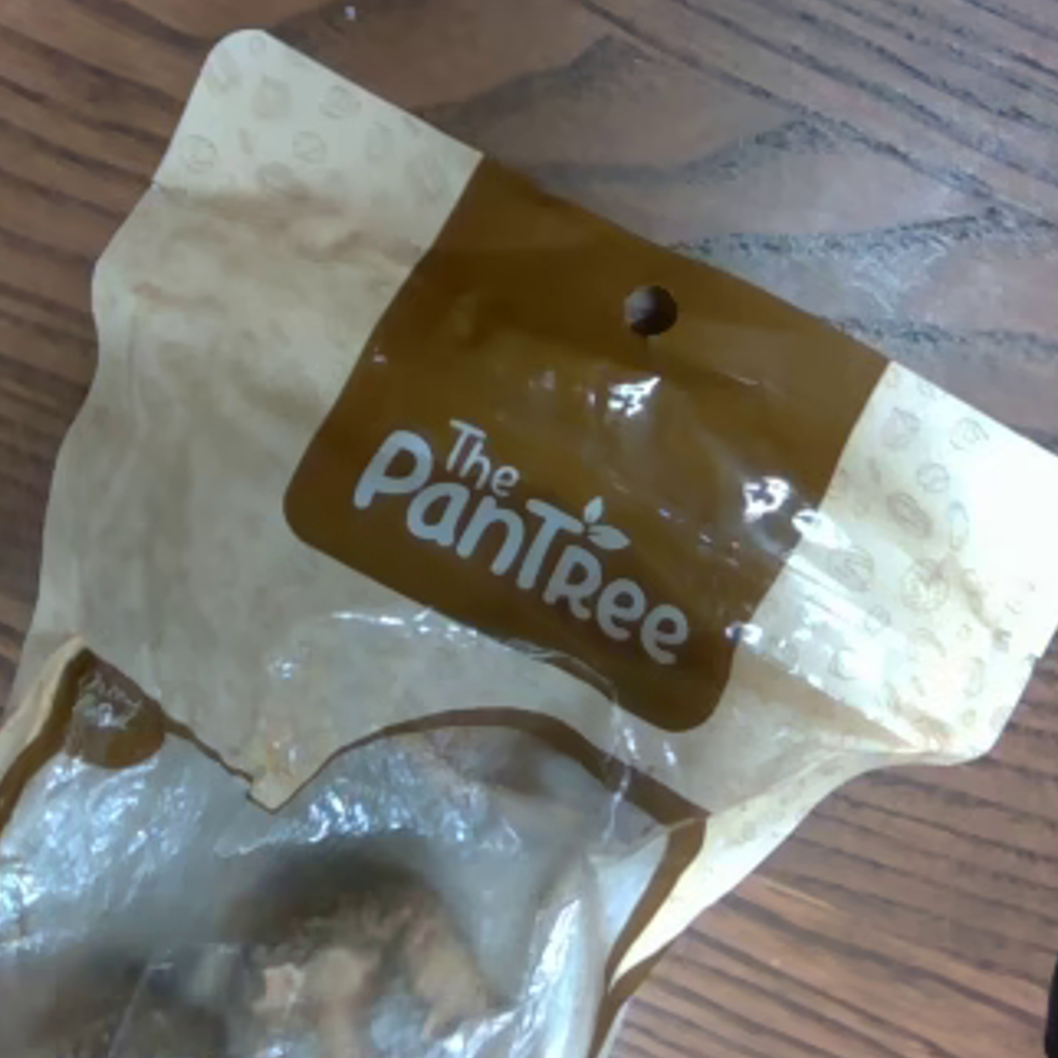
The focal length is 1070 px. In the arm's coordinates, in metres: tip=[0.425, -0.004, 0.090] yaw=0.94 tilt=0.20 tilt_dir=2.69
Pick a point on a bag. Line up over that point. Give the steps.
Bag: at (547, 560)
Going straight down, the gripper lands at: (490, 701)
Gap right in the picture ≈ 0.008 m
Gap up in the picture ≈ 0.022 m
Picture right, in the arm's axes = (cos(yaw), sin(yaw)) = (cos(0.94), sin(0.94)) = (0.590, 0.808)
Picture up, in the arm's axes = (-sin(yaw), cos(yaw)) = (-0.808, 0.590)
Move = gap right · picture right + gap up · picture up = 0.008 · (0.590, 0.808) + 0.022 · (-0.808, 0.590) = (-0.013, 0.019) m
Goal = tip + move = (0.425, -0.004) + (-0.013, 0.019) = (0.412, 0.015) m
Length of the move = √((-0.013)² + 0.019²) = 0.023 m
Lined up to begin with (within 0.02 m)? 0.023 ≥ 0.02, so no
